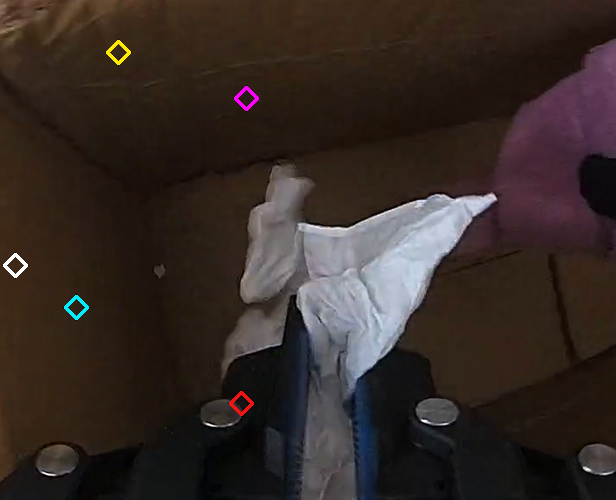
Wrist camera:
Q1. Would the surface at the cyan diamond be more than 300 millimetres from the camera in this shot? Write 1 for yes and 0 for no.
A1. 0

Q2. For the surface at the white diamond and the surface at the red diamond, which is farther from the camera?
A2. surface at the white diamond

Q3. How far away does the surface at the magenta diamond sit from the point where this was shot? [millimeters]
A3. 130

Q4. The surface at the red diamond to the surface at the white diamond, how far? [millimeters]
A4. 63

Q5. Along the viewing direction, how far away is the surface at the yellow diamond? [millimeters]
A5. 90

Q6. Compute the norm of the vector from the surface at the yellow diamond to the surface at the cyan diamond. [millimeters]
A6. 77

